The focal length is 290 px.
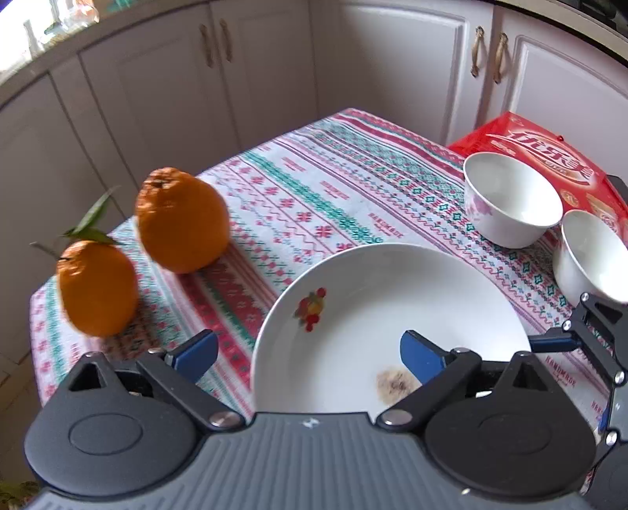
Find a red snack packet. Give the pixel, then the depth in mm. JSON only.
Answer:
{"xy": [550, 149], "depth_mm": 376}

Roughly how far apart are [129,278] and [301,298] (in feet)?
0.470

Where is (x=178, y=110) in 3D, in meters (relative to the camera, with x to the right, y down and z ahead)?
(-0.389, -0.449, 0.710)

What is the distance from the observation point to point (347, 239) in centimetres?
26.1

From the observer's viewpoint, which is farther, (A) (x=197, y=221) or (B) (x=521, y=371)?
(A) (x=197, y=221)

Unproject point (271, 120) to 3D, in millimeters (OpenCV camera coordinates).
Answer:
(-145, -521, 971)

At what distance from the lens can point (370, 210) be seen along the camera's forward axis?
0.925 ft

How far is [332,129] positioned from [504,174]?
0.789ft

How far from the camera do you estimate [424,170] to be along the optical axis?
31.8 cm

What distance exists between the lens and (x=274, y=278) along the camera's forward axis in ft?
0.785

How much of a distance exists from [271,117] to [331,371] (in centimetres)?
98.9

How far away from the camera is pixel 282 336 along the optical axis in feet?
0.598

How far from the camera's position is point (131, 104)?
594mm

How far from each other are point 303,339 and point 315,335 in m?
0.010

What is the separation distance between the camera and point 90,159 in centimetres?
59.3

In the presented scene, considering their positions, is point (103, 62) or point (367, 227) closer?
point (367, 227)

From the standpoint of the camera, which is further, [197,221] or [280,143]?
[280,143]

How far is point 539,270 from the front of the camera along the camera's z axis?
0.224 metres
